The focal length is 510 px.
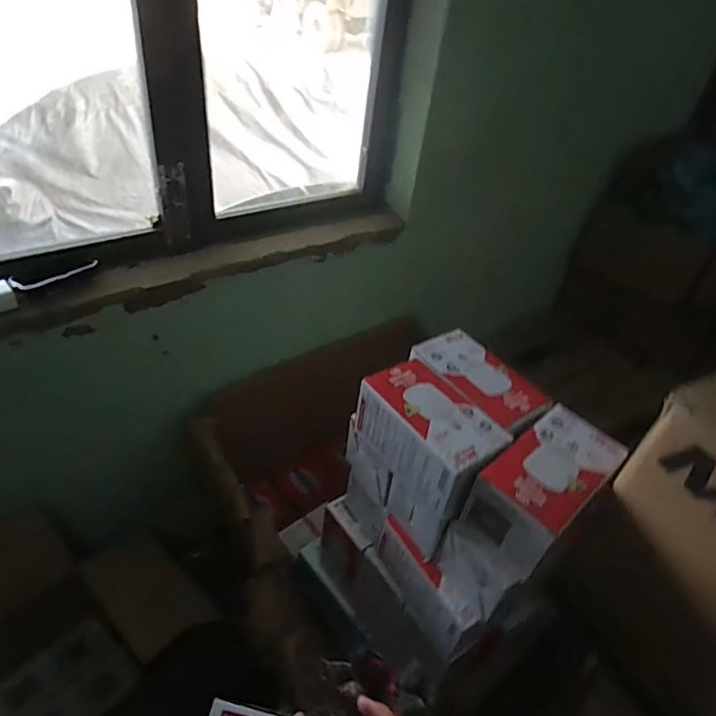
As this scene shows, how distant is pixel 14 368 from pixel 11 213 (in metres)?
1.754

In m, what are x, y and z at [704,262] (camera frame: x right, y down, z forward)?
(0.949, -0.261, 1.406)

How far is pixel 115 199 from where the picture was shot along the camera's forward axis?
2.477m

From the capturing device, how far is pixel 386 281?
1142mm

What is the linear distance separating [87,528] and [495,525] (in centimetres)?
70.9

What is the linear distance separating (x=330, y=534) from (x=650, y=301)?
4.085 ft

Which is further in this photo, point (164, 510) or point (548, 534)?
point (164, 510)

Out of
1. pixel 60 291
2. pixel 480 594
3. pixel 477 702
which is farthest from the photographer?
pixel 60 291

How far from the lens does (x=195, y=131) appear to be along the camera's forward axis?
79.9 cm

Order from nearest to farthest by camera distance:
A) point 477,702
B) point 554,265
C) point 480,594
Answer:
point 480,594 < point 477,702 < point 554,265

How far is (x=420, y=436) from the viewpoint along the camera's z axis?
51.0 cm

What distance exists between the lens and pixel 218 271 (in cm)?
84.0

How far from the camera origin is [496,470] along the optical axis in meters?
0.481

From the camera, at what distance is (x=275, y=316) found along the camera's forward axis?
0.985m

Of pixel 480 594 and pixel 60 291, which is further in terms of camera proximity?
pixel 60 291

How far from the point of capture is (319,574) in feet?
2.668

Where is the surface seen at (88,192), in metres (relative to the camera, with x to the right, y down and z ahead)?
(-1.264, -0.776, 2.408)

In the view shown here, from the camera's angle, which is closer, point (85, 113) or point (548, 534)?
point (548, 534)

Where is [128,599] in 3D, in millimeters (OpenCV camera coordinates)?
(-404, 424, 904)

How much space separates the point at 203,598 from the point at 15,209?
1.896 meters

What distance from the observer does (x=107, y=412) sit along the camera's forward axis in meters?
0.844

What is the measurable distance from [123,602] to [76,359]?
44.4 cm

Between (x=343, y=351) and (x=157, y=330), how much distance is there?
435 millimetres
